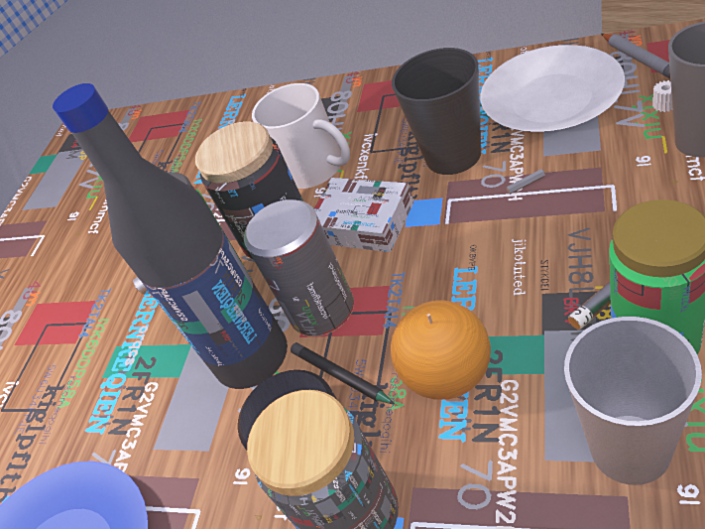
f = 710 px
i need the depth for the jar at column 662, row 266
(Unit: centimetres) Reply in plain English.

Roughly 45.7 centimeters.

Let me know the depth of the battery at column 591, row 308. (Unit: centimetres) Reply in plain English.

Approximately 58.8 centimeters.

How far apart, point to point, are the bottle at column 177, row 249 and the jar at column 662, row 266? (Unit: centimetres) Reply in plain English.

Around 33.6 centimeters.

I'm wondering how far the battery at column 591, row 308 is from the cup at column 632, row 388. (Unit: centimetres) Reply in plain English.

I get 9.7 centimeters.

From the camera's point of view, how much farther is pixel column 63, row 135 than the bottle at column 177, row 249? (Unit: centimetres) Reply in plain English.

Close to 53.8 centimeters.

